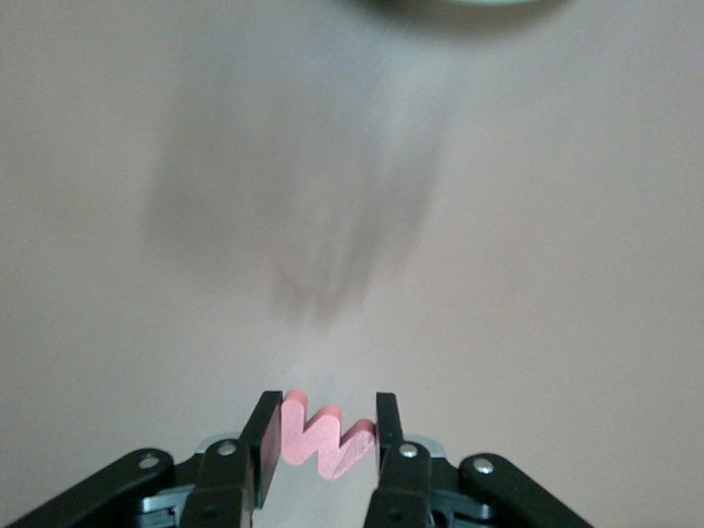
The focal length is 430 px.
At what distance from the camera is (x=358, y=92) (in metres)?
0.215

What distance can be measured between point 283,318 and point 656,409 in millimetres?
239

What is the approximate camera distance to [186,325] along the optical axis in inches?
8.69

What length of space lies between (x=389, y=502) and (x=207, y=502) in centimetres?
3.8

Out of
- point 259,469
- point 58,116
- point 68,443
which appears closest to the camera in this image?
point 259,469

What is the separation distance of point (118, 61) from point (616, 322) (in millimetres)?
303

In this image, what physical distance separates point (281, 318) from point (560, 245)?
0.162 m

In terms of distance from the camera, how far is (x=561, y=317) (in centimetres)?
24.8

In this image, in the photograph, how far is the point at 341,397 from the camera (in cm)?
23.7

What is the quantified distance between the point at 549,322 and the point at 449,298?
0.208 ft

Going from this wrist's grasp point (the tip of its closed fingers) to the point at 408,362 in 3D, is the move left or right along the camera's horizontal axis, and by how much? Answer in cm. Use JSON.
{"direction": "right", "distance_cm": 4.0}

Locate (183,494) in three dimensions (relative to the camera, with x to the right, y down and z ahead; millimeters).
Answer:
(-43, 56, 105)

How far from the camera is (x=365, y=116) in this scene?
0.217 meters

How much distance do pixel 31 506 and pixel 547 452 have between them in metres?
0.291

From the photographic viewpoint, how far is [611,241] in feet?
0.804

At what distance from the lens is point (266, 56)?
0.679 feet

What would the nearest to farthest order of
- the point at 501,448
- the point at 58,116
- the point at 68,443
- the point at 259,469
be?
1. the point at 259,469
2. the point at 58,116
3. the point at 68,443
4. the point at 501,448

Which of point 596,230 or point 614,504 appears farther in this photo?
point 614,504

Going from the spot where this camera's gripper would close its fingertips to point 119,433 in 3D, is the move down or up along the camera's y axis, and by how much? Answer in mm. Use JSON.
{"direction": "down", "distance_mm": 25}

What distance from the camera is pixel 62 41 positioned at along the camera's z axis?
0.195 metres

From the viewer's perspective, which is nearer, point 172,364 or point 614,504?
point 172,364

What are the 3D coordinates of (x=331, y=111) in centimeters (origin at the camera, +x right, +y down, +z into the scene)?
(-1.2, -7.9, 21.5)

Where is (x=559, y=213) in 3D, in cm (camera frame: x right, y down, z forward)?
(11.5, -3.1, 23.8)

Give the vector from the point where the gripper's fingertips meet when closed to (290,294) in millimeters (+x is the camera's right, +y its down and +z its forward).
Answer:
(-24, -49, 61)

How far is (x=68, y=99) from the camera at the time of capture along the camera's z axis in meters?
0.199

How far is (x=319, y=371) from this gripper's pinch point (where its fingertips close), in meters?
0.070

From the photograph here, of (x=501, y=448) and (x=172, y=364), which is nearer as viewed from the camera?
(x=172, y=364)
